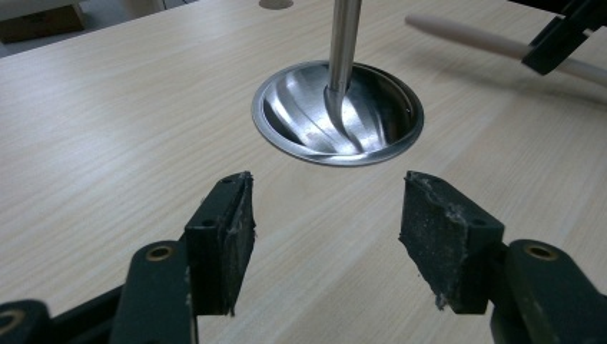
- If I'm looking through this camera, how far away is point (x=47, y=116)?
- 26.5 centimeters
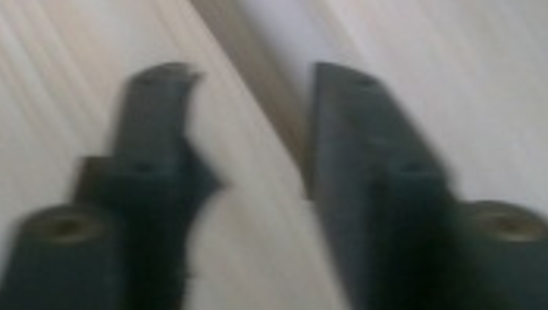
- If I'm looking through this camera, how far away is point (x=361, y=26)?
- 16.5 centimeters
